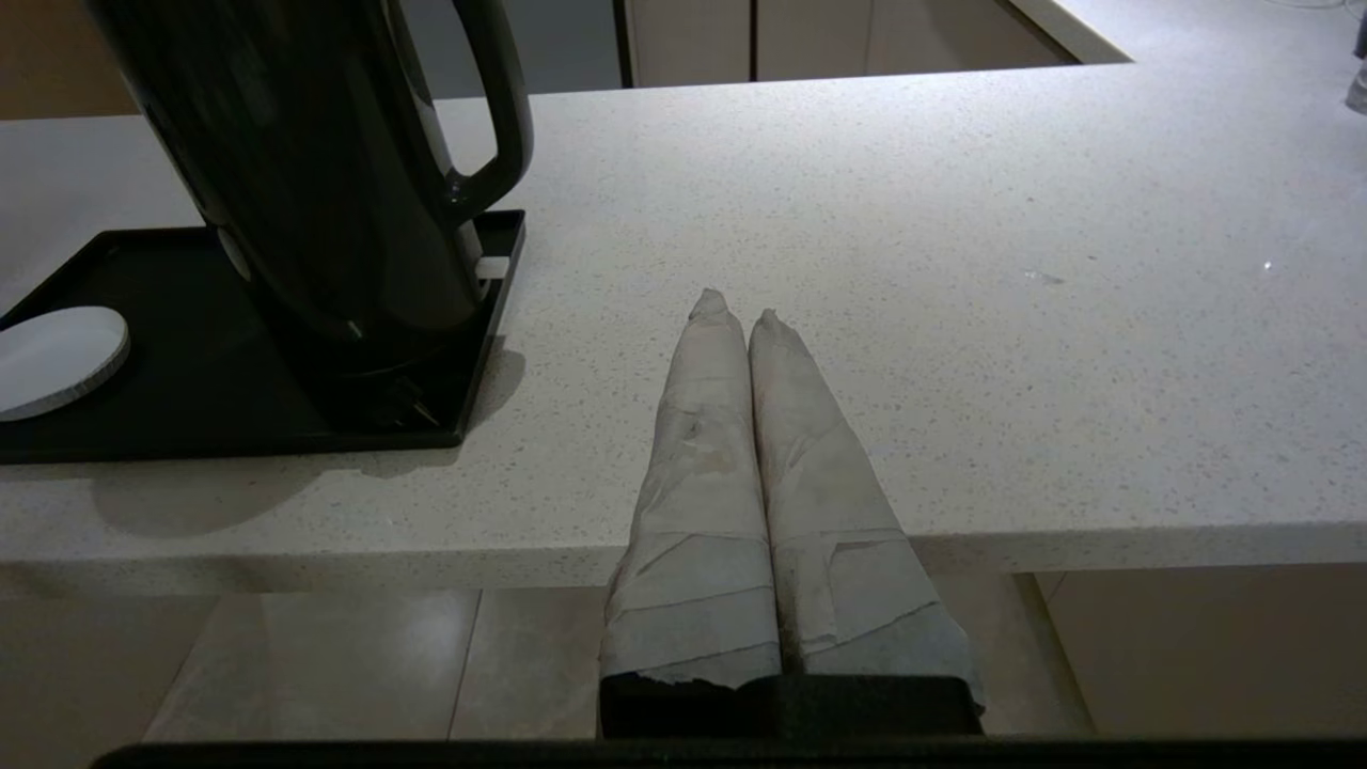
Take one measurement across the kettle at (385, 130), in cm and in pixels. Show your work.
Physical span ≈ 18.1 cm
Edges: (213, 229), (516, 56)
Apparent span = √((516 − 213)² + (229 − 56)²) = 349 px
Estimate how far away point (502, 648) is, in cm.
115.7
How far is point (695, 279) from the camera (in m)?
0.470
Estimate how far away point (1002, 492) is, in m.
0.333
